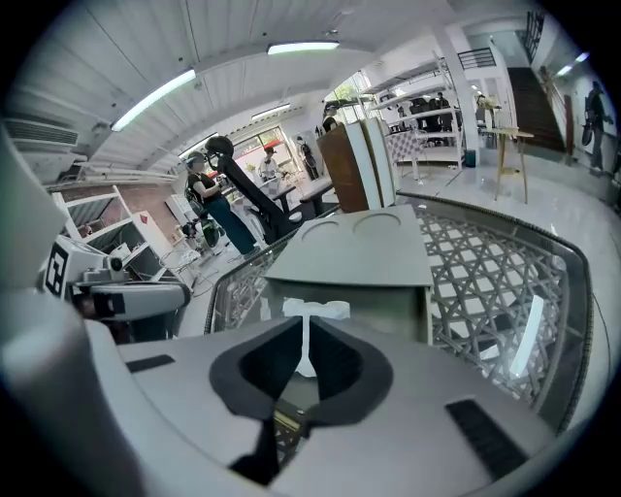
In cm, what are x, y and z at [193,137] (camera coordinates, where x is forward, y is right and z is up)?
(245.2, -274.8, 257.0)

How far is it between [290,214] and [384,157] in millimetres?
991

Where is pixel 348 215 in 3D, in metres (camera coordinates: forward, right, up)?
(0.292, 0.081, 0.061)

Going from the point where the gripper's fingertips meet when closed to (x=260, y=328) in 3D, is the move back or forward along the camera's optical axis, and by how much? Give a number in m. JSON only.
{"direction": "back", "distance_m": 0.022}

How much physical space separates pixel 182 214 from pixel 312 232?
4.904 metres

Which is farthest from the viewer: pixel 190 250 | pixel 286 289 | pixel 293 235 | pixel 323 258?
pixel 190 250

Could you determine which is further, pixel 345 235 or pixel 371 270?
pixel 345 235

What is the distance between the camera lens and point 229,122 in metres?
2.808

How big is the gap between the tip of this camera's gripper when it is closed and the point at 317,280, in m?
0.089

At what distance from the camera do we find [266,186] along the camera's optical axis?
4.863ft

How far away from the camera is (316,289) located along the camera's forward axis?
23.1 cm

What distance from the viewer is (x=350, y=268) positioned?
0.185m

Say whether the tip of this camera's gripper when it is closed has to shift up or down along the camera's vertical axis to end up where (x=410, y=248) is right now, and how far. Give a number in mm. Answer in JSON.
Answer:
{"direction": "up", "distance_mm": 50}

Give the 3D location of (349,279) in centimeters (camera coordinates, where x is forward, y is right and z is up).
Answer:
(17.2, 4.9, -4.1)

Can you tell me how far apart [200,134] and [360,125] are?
4374mm

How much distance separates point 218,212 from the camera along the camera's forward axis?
170.6 centimetres

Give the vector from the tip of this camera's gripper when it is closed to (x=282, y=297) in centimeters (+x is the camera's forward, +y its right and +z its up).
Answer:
(13.6, -3.9, -3.7)

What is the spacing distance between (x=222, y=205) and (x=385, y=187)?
1940mm

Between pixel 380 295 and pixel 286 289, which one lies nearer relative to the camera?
pixel 380 295

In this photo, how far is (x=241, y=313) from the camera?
0.281 m

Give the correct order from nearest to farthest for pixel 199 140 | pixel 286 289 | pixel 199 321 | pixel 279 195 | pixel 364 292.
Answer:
pixel 364 292 → pixel 286 289 → pixel 279 195 → pixel 199 321 → pixel 199 140

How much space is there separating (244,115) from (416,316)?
15.243 ft

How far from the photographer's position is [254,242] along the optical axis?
7.494 ft

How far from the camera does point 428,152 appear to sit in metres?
2.194

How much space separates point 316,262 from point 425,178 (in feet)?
8.982

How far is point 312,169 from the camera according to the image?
4.533 metres

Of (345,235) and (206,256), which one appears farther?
(206,256)
